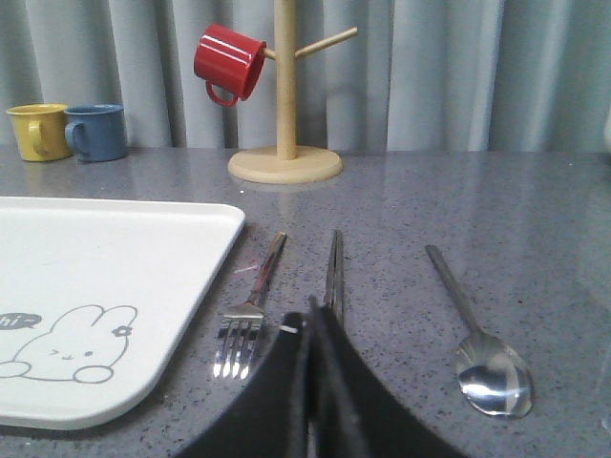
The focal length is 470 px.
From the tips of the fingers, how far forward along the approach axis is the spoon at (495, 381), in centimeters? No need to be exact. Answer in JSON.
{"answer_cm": 10}
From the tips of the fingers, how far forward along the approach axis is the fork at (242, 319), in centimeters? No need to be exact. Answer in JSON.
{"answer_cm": 15}
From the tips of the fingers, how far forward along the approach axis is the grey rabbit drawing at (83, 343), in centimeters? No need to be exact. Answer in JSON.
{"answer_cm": 13}
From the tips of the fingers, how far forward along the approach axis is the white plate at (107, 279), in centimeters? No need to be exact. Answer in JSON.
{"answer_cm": 20}
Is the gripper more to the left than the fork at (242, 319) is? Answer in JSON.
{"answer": false}
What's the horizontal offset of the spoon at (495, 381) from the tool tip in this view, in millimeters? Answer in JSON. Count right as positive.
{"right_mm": 93}
